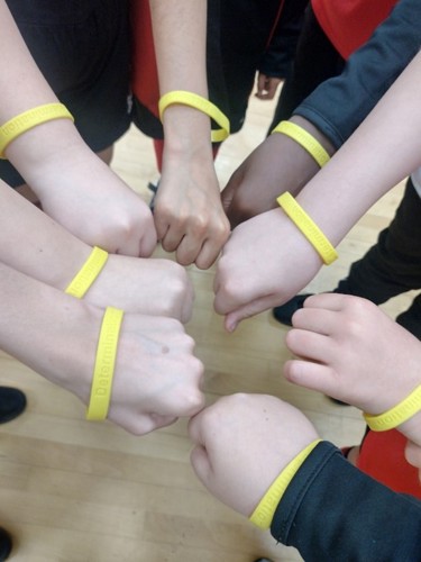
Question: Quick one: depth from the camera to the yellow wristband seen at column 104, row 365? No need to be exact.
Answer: 40 centimetres

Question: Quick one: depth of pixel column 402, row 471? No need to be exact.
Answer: 46 centimetres

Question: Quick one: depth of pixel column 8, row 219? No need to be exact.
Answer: 42 centimetres

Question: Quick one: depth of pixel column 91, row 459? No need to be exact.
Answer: 59 centimetres

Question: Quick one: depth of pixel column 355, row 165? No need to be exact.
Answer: 45 centimetres

